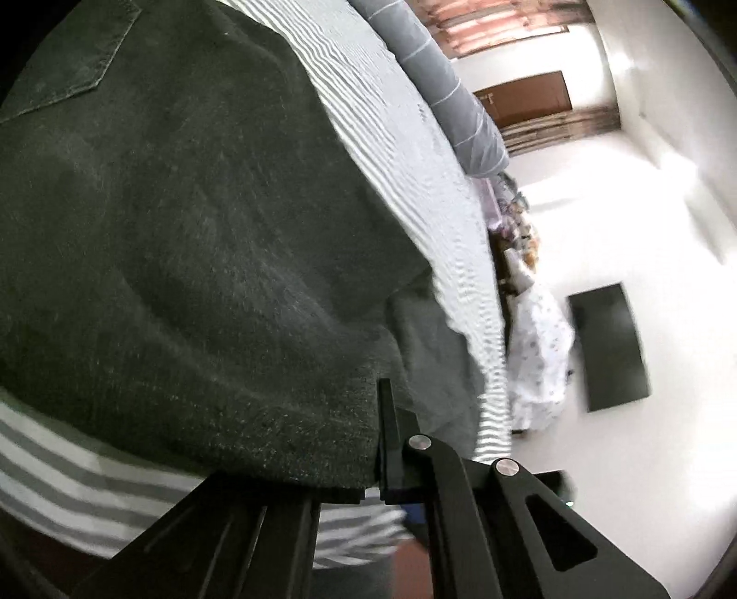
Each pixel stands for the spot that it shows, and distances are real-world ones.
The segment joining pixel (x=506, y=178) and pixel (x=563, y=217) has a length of 0.71 metres.
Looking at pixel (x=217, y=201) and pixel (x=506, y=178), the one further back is pixel (x=506, y=178).
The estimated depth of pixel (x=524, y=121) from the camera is 2.69 metres.
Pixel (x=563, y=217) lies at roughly 2.30 metres from the camera.
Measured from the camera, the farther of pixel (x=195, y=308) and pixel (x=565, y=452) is pixel (x=565, y=452).
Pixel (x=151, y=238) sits 0.08 metres from the camera.
